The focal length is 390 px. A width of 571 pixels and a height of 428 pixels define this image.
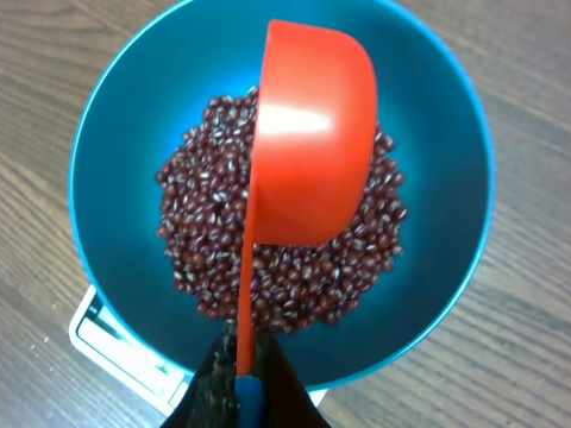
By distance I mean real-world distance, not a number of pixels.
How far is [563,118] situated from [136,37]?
25.5cm

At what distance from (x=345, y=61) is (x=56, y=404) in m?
0.277

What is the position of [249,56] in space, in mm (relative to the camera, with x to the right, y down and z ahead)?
(-19, -80, 195)

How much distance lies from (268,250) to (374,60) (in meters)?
0.103

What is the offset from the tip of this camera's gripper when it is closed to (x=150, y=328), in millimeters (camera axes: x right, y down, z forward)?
(-47, 12, 58)

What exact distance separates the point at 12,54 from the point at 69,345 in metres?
0.222

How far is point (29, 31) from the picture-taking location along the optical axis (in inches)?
10.97

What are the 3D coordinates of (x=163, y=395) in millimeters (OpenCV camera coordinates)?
(-73, 109, 227)

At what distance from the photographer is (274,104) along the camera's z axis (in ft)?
0.276

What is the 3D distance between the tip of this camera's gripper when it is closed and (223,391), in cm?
3.1

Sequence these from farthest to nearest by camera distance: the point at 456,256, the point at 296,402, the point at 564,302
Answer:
the point at 564,302 > the point at 456,256 > the point at 296,402

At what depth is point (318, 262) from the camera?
19.0 centimetres

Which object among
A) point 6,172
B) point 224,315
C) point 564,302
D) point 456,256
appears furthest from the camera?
point 6,172

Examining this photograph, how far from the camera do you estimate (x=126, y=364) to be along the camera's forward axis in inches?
9.04

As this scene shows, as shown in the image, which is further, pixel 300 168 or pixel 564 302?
pixel 564 302

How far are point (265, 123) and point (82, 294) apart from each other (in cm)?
22.6

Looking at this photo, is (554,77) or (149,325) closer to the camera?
(149,325)

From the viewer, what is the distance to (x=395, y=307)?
0.170 m

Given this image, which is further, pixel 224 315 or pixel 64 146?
pixel 64 146

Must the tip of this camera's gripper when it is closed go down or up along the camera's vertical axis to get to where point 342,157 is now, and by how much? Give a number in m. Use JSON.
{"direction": "up", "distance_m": 0.047}

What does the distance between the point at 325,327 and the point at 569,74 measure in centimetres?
22.6

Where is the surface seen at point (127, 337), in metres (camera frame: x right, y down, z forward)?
(-0.097, 0.076, 0.230)

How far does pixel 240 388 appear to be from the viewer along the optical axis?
6.6 centimetres

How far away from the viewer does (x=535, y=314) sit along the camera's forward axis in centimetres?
23.9

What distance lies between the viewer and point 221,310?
184 millimetres

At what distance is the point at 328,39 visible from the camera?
91 mm

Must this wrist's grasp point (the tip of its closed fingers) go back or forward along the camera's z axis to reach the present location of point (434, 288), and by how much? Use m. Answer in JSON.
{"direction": "forward", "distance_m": 0.061}
